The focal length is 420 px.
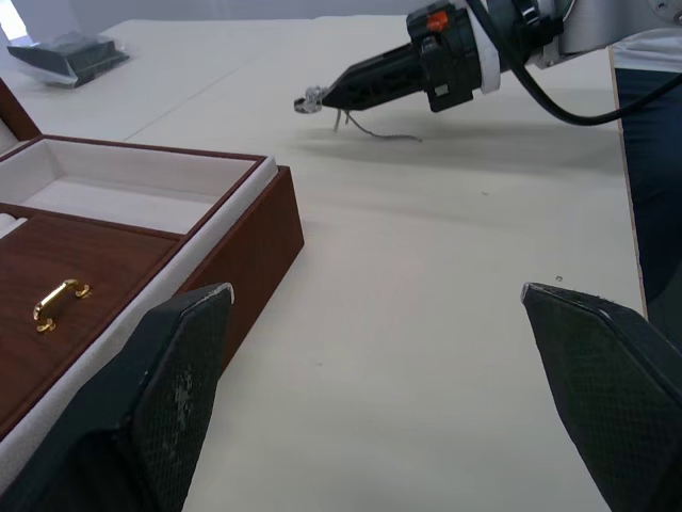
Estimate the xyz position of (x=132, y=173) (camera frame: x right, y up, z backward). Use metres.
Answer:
(-0.117, 0.046, -0.238)

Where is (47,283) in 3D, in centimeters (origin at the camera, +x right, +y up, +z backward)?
(-10.0, -1.0, -14.3)

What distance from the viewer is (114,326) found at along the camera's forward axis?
12.6 centimetres

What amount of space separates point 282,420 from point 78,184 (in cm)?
20.2

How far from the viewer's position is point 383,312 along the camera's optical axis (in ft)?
0.64

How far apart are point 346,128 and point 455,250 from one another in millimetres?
167

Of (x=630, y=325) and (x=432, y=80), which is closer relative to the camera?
(x=630, y=325)

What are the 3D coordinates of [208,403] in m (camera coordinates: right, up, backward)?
(-0.026, -0.029, -0.083)

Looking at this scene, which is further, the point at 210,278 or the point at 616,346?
the point at 210,278

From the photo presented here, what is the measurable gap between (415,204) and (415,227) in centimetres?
2.3

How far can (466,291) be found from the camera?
0.20 m

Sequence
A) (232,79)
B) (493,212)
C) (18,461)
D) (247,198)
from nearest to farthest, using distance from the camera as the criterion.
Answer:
(18,461)
(247,198)
(493,212)
(232,79)

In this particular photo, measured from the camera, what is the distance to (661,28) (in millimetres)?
227

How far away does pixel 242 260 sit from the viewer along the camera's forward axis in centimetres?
17.9

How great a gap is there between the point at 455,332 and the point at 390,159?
0.507ft

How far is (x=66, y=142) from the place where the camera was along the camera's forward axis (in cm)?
24.3

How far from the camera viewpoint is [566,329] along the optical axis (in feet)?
0.27

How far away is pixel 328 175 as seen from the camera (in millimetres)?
291

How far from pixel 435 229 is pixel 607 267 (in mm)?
85

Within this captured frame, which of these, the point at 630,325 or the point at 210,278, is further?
the point at 210,278

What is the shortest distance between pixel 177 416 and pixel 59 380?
0.07m

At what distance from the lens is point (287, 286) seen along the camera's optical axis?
0.21 metres

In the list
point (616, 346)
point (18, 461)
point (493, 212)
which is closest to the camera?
point (616, 346)
